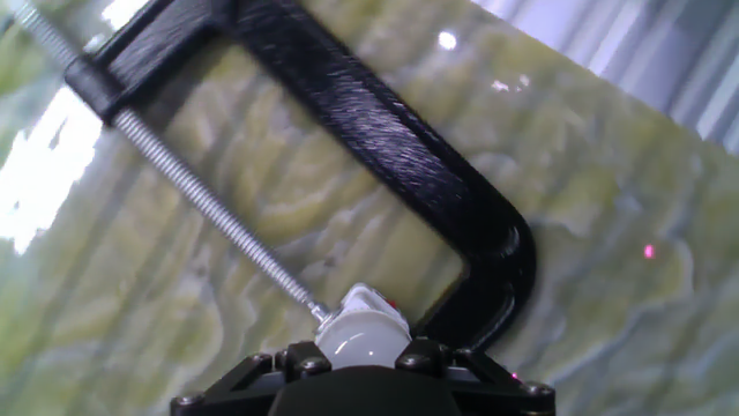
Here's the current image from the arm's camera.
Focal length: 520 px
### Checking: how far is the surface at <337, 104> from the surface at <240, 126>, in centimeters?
Around 6.5 cm, point to point.

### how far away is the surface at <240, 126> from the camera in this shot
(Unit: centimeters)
Roughly 33.1 cm.

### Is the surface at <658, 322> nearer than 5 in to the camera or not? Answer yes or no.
No.

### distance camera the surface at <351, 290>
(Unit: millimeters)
It's 323 mm away.

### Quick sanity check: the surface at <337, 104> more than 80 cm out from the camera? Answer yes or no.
No.

